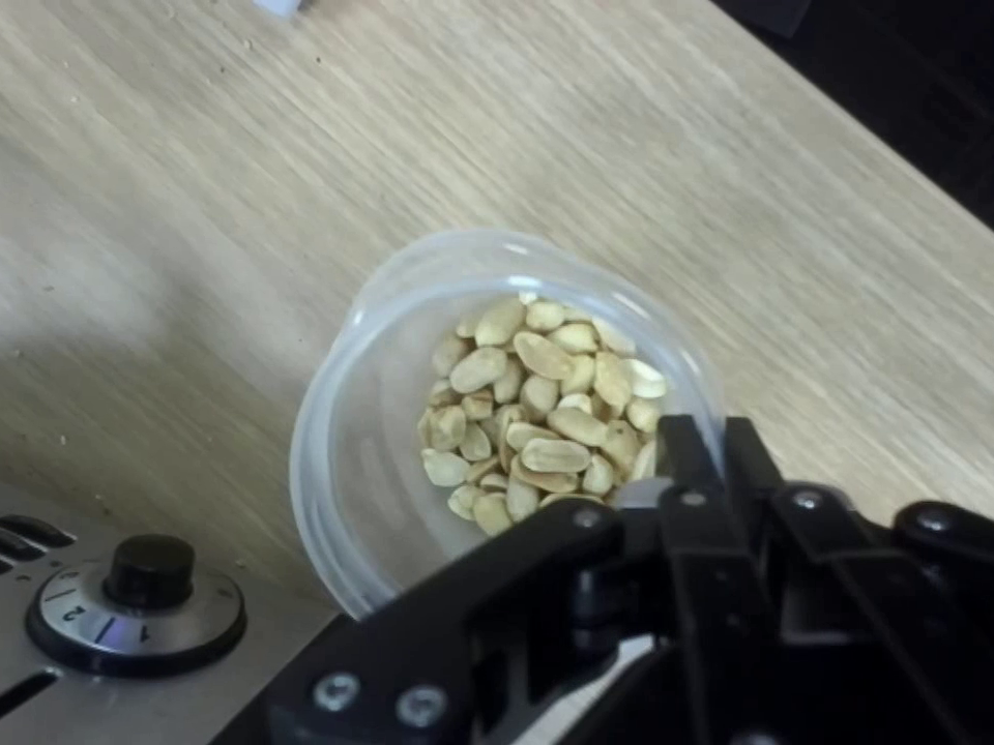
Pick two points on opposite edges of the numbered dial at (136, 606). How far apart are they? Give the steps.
Real size ≈ 3.7 cm
Opposite edges: (136, 537), (136, 676)
Size in pixels = 676 − 537 = 139 px
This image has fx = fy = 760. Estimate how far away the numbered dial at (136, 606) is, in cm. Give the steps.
Distance = focal length × real size / size in pixels = 760 × 3.7 / 139 = 20.2 cm
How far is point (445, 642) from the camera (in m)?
0.09
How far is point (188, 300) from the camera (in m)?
0.24
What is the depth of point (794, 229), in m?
0.21
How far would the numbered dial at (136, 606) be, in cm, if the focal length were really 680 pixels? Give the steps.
Distance = focal length × real size / size in pixels = 680 × 3.7 / 139 = 18.1 cm
